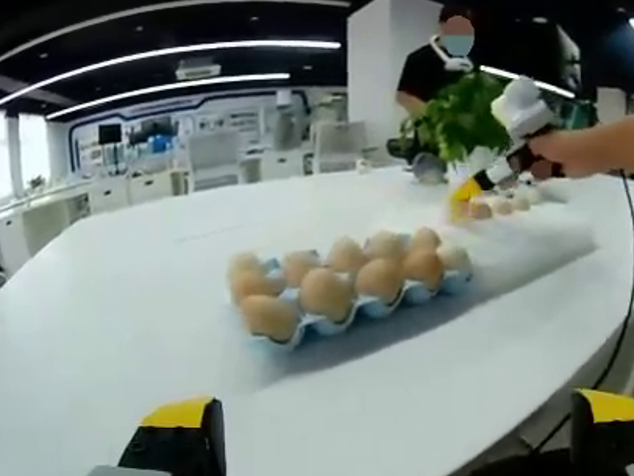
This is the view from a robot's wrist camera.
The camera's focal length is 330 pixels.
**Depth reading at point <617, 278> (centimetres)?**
30.5 centimeters.

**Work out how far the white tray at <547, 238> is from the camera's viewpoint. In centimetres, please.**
46.4 centimeters.

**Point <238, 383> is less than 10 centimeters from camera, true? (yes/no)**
No.

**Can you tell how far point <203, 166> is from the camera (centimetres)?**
264.0 centimeters.

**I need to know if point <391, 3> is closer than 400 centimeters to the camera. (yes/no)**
Yes.

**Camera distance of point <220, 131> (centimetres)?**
262.8 centimeters.

